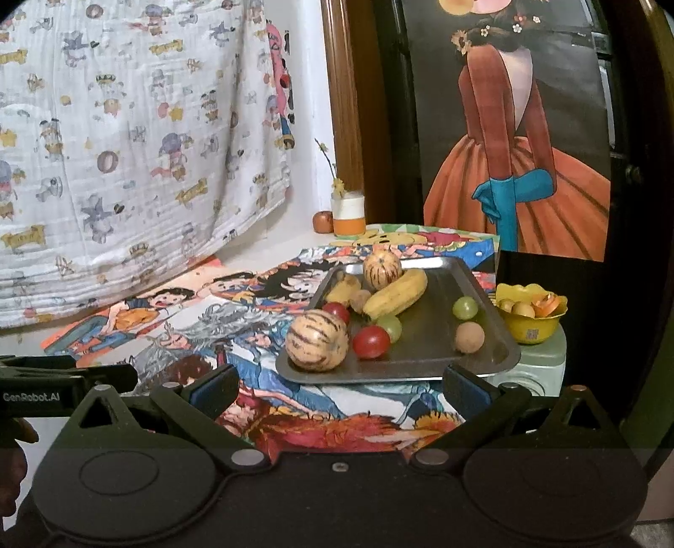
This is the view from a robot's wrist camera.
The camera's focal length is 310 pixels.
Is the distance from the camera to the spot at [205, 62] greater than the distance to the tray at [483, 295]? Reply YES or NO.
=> YES.
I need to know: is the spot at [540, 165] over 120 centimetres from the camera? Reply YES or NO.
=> NO.
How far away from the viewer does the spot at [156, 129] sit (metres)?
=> Roughly 0.400 metres.
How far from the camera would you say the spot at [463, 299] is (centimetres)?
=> Roughly 30.6 centimetres.
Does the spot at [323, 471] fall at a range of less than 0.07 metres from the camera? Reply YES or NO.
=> YES.
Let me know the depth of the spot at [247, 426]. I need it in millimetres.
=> Roughly 200 millimetres.
